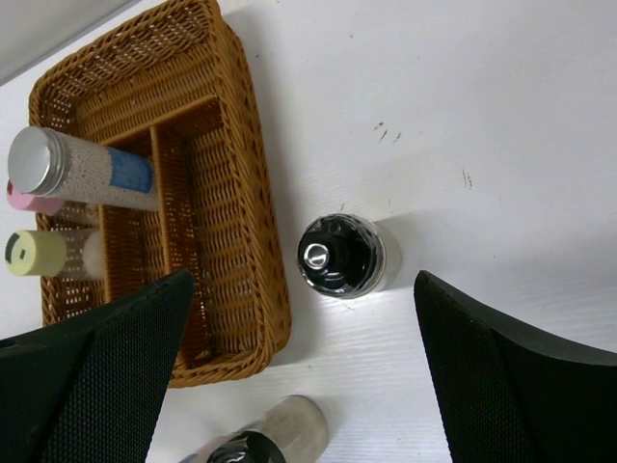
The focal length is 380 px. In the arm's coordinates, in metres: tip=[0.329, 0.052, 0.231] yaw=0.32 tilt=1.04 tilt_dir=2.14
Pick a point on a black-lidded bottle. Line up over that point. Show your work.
Black-lidded bottle: at (348, 255)
Going straight down, the gripper lands at: (379, 276)
Error right in the image ≈ -0.015 m
Error up in the image ≈ 0.013 m
Image right, in the arm's axes = (cos(yaw), sin(yaw)) = (cos(0.32), sin(0.32)) = (0.949, 0.315)
Image up, in the arm's axes = (-sin(yaw), cos(yaw)) = (-0.315, 0.949)
Move = error right × image right + error up × image up = -0.015 × (0.949, 0.315) + 0.013 × (-0.315, 0.949) = (-0.018, 0.008) m
New position = tip + move = (0.329, 0.052) + (-0.018, 0.008) = (0.311, 0.060) m
Distance to move = √((-0.018)² + 0.008²) = 0.01970 m
Lined up already (within 0.02 m)? 0.01970 < 0.02, so yes
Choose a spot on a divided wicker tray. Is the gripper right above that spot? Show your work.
Divided wicker tray: at (159, 91)
Going straight down, the gripper lands at: (379, 276)
Error right in the image ≈ -0.291 m
Error up in the image ≈ 0.225 m
Image right, in the arm's axes = (cos(yaw), sin(yaw)) = (cos(0.32), sin(0.32)) = (0.949, 0.315)
Image up, in the arm's axes = (-sin(yaw), cos(yaw)) = (-0.315, 0.949)
Move = error right × image right + error up × image up = -0.291 × (0.949, 0.315) + 0.225 × (-0.315, 0.949) = (-0.347, 0.122) m
New position = tip + move = (0.329, 0.052) + (-0.347, 0.122) = (-0.018, 0.174) m
Distance to move = √((-0.347)² + 0.122²) = 0.368 m
Lined up (within 0.02 m)? 0.368 ≥ 0.02, so no
